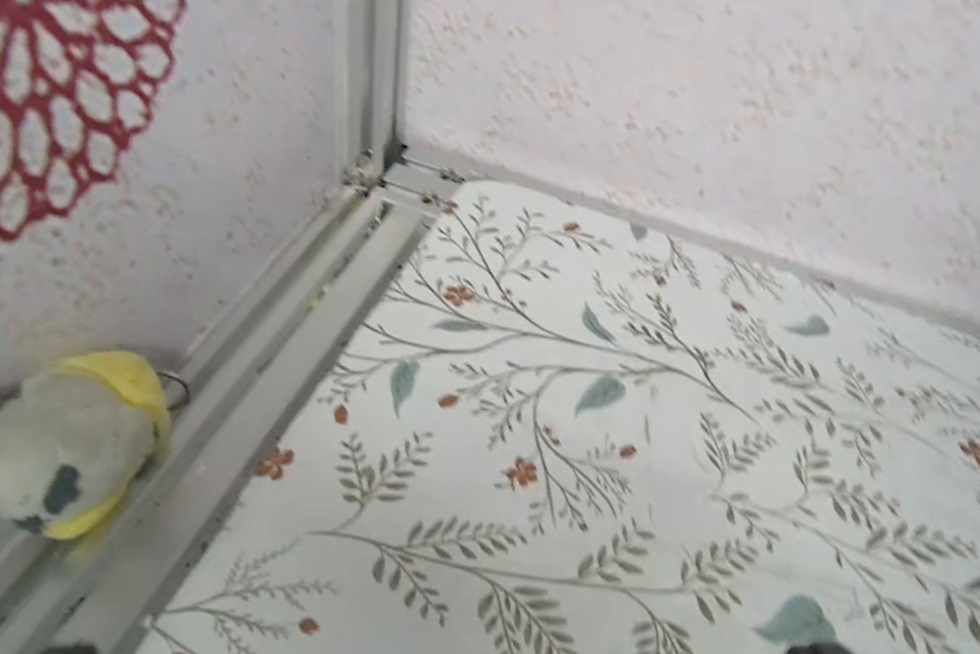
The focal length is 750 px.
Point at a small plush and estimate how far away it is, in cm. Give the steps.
Position in the image: (67, 438)
Edges: (12, 389), (135, 483)
Size in pixels = √((135 − 12)² + (483 − 389)²) = 155 px
True size ≈ 5.8 cm
Distance from the camera = focal length × true size / size in pixels = 750 × 5.8 / 155 = 28.1 cm
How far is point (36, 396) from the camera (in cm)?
29.2
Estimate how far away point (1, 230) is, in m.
0.283
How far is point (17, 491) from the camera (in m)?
0.282
